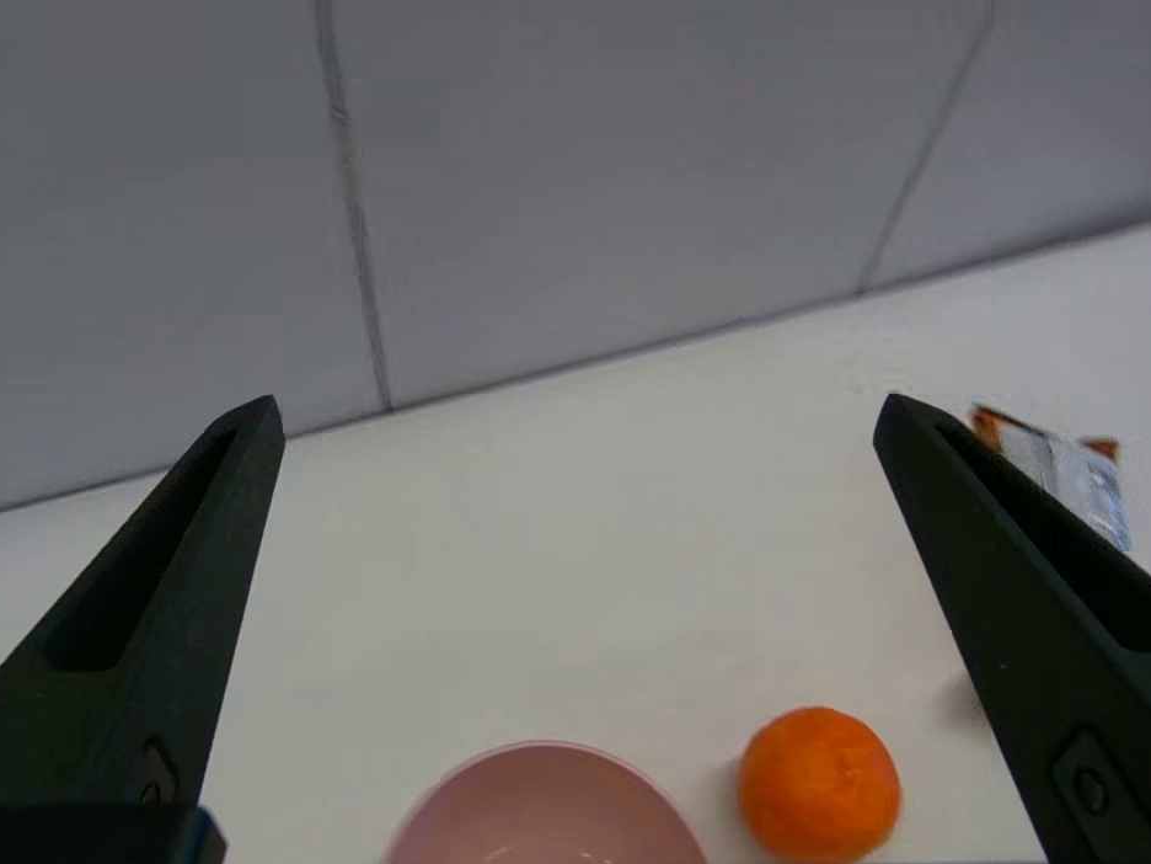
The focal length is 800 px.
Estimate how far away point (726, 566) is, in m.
0.521
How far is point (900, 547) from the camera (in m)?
0.535
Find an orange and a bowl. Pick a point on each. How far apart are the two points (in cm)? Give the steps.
Orange: at (818, 784), depth: about 37.0 cm
Bowl: at (545, 814), depth: about 38.8 cm
Difference in the image plane: about 13.0 cm
Depth difference = 38.8 - 37.0 = 1.8 cm
Distance = sqrt(difference in the image plane^2 + depth difference^2) = sqrt(13.0^2 + 1.8^2) = 13.1 cm
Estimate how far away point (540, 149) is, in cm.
42.9
